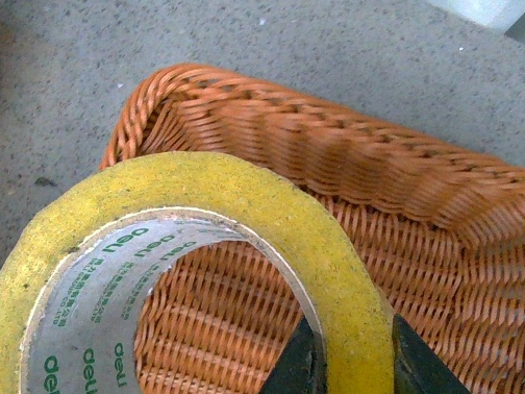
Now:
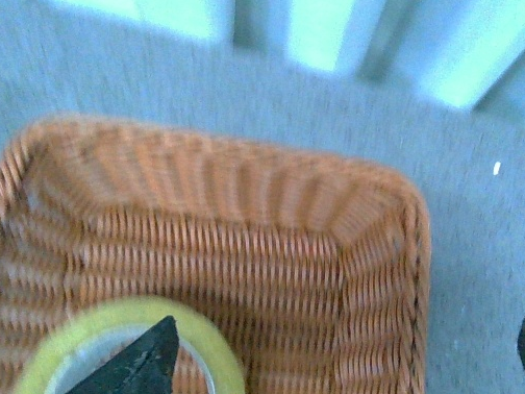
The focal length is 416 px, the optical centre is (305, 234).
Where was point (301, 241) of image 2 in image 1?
[422, 234]
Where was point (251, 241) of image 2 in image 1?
[368, 225]
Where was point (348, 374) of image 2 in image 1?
hidden
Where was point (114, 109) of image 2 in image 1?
[230, 48]
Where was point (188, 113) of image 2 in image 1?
[311, 61]
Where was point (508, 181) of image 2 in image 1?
out of view
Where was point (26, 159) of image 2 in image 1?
[149, 119]
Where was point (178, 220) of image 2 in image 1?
hidden
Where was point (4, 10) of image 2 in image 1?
out of view
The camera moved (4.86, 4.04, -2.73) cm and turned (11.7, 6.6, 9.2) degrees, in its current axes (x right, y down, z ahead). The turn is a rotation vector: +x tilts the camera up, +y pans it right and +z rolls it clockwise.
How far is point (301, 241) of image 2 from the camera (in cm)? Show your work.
Match in image 1: (422, 234)
Lens distortion: small
Without the rotation = (422, 234) rotated by (-11.7, -6.6, -9.2) degrees = (379, 304)
Parallax in x = 379 - 301 = 78 px
Pixels from centre = 379 - 305 = 74 px
Depth = (focal length × move right - pixels from centre × move ahead) / parallax = (416 × 4.86 - 74 × (-2.73)) / 78 = (2021.76 - (-202.02)) / 78 = 2223.78 / 78 = 28.5 cm
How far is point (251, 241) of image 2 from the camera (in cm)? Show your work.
Match in image 1: (368, 225)
Lens distortion: small
Without the rotation = (368, 225) rotated by (-11.7, -6.6, -9.2) degrees = (325, 304)
Parallax in x = 325 - 251 = 74 px
Pixels from centre = 325 - 305 = 20 px
Depth = (focal length × move right - pixels from centre × move ahead) / parallax = (416 × 4.86 - 20 × (-2.73)) / 74 = (2021.76 - (-54.6)) / 74 = 2076.36 / 74 = 28.1 cm
